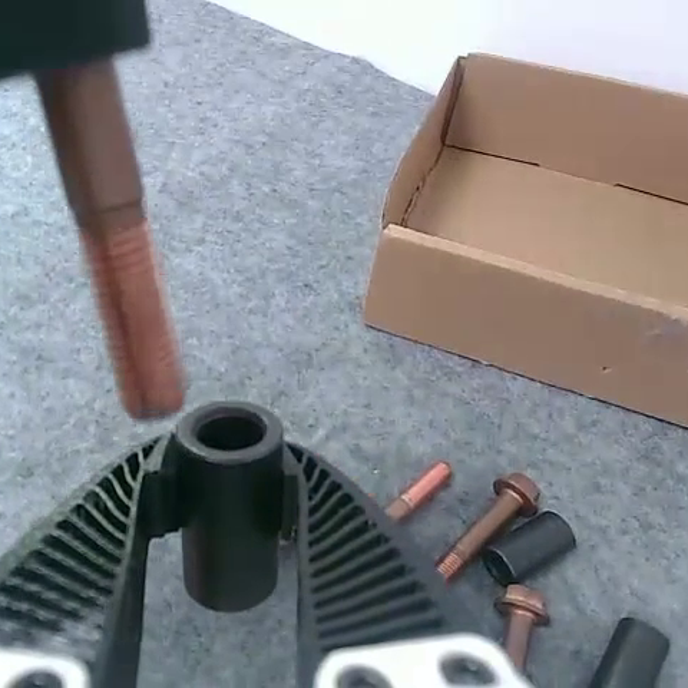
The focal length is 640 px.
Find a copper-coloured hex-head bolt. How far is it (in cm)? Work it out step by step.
Position in the image: (516, 490)
Edges: (453, 546), (533, 482)
Size in pixels = √((533 - 453)² + (546 - 482)²) = 102 px
Real size ≈ 4.6 cm
Depth = focal length × real size / size in pixels = 640 × 4.6 / 102 = 28.9 cm
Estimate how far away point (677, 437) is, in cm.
31.3
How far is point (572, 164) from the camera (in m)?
0.42
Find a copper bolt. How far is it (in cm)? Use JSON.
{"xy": [427, 486], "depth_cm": 28.5}
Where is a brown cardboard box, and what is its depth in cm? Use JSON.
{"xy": [542, 254], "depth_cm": 38.4}
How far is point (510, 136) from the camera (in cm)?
42.4
